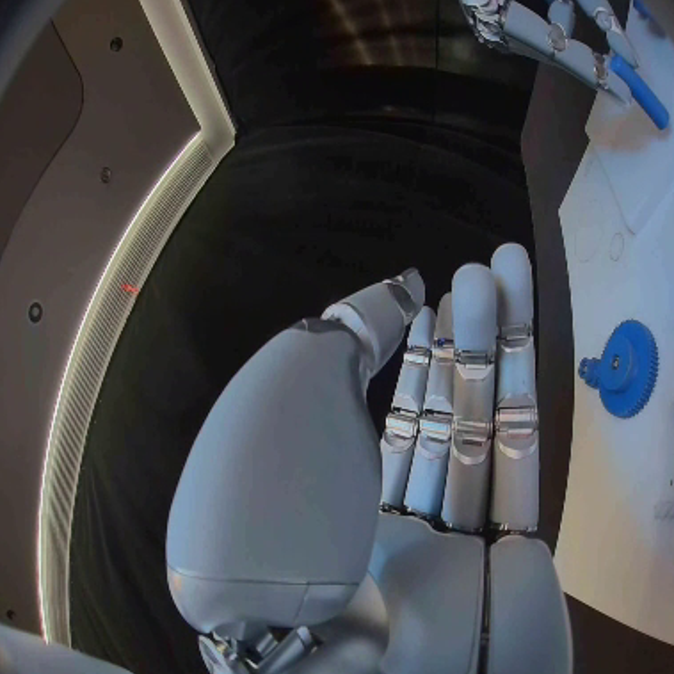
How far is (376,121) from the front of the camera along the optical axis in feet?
3.209

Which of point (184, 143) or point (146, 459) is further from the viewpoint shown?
point (184, 143)

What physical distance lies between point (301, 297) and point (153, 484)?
2.401 ft

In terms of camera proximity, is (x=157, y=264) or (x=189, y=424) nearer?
(x=189, y=424)

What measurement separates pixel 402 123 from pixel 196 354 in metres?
1.155

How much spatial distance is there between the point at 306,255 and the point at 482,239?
561mm

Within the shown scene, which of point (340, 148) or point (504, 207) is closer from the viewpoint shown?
point (504, 207)

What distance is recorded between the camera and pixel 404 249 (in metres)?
0.687

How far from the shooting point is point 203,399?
69.0 centimetres

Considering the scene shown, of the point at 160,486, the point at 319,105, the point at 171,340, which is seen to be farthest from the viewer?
the point at 319,105

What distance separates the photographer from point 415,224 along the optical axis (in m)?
0.709

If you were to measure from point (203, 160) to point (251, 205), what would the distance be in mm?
631

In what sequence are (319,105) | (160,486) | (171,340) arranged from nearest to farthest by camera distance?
1. (160,486)
2. (171,340)
3. (319,105)

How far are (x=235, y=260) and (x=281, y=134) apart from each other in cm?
73.8

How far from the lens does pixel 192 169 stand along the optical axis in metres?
1.160

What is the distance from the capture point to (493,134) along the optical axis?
76.3cm

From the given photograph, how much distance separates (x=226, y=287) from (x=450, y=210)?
802mm

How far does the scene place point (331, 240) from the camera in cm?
76.8

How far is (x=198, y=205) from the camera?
3.724 feet

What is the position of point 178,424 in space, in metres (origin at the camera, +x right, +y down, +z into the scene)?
(-0.536, 0.219, 0.684)

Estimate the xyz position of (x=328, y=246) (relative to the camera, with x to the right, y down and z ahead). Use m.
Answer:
(-0.030, -0.237, 0.764)

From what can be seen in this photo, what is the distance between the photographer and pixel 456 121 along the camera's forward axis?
0.827m

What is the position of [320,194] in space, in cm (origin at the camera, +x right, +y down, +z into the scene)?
(-6.5, -43.7, 86.6)
